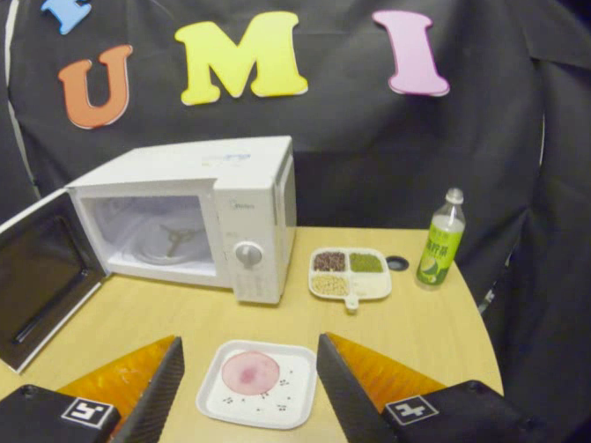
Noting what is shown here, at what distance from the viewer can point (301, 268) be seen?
582 mm

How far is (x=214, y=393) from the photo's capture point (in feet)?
1.008

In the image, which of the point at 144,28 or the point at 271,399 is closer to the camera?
the point at 271,399

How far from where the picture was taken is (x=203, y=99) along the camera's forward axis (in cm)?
69.2

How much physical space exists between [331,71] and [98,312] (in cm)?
84.5

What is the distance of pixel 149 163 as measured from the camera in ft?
1.641

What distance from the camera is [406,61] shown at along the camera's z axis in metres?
0.583

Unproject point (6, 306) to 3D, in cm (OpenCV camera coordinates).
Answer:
(-47.9, 16.5, 26.1)

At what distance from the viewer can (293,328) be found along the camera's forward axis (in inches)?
17.09

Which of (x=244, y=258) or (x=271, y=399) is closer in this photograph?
(x=271, y=399)

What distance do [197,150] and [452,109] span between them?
26.51 inches

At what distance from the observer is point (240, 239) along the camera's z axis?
399mm

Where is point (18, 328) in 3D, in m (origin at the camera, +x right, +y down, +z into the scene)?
(-0.479, 0.220, 0.276)

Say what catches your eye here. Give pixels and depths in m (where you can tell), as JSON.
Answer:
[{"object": "table", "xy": [202, 321], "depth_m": 0.446}, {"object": "green-labelled bottle", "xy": [442, 240], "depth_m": 0.438}, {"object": "white square plate", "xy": [259, 388], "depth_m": 0.321}, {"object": "microwave", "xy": [202, 208]}]

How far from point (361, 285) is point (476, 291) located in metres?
0.762

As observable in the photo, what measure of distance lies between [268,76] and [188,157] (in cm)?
36.2

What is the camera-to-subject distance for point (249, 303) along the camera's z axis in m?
0.490

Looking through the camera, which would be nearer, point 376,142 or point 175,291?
point 175,291
